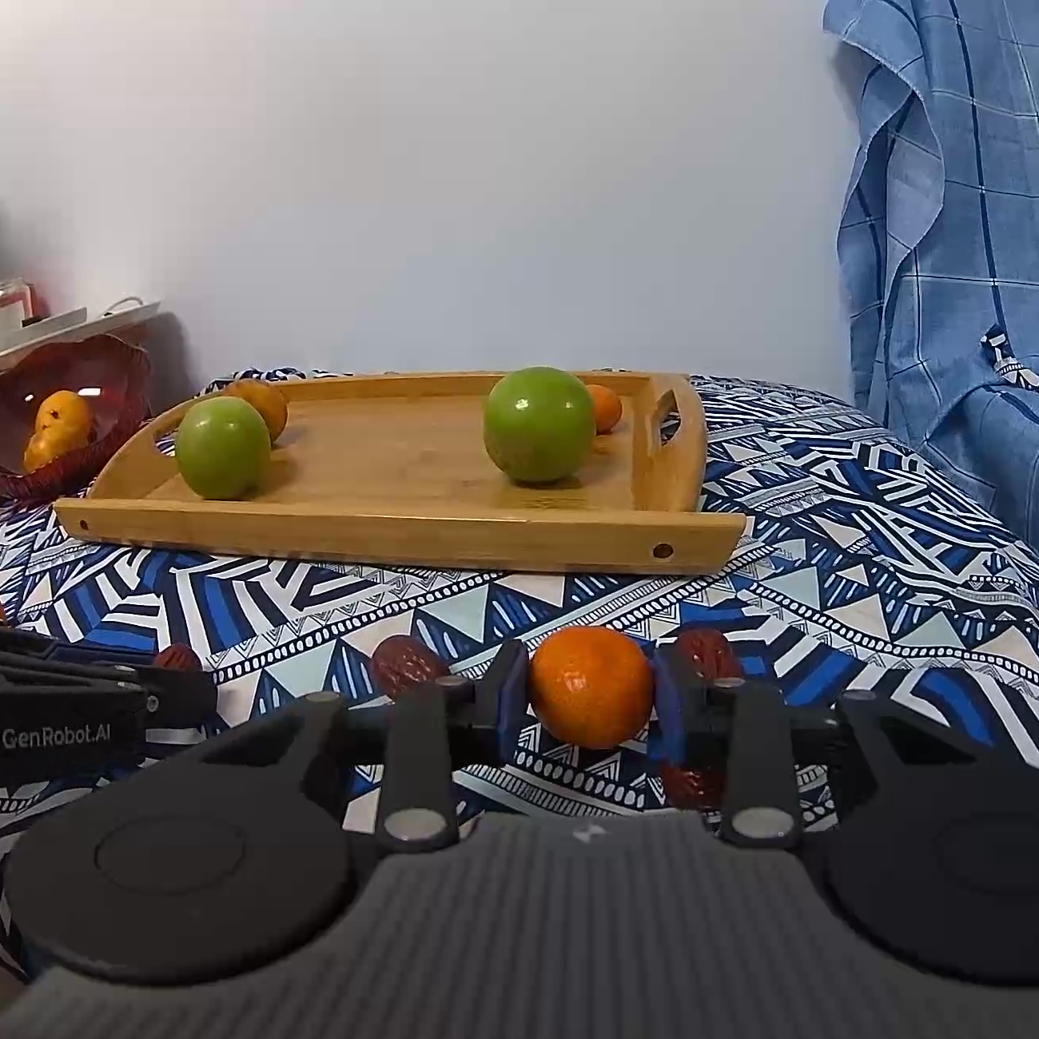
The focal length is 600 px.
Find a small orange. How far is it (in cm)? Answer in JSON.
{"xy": [591, 686], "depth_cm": 12.7}
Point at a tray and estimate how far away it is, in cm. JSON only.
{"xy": [408, 538], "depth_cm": 23.8}
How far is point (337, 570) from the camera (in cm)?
24.8
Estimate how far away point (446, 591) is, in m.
0.235
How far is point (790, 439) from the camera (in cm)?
42.4
